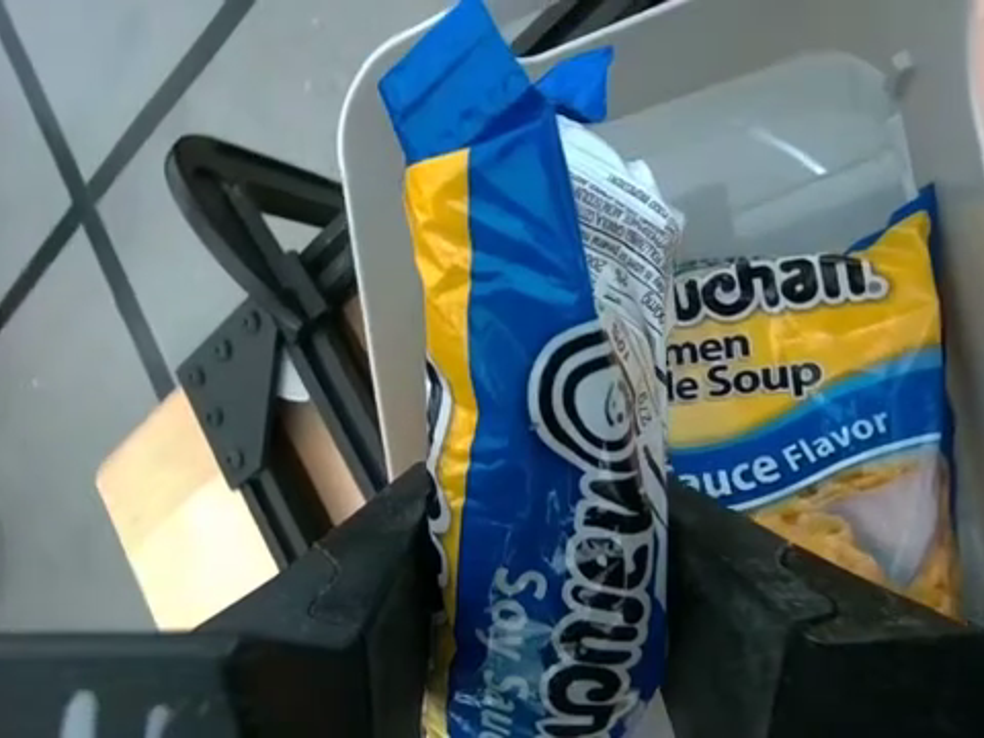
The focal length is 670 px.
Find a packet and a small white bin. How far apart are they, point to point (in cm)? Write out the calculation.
Packet: pixel (546, 228), depth ≈ 7.4 cm
Small white bin: pixel (792, 103), depth ≈ 18.8 cm
Gap across the image ≈ 10.2 cm
Depth gap = 18.8 − 7.4 = 11.4 cm
Distance = √(gap across the image² + depth gap²) = √(10.2² + 11.4²) = 15.3 cm
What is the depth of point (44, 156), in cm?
175.5
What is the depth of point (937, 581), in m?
0.148
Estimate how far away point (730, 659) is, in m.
0.071
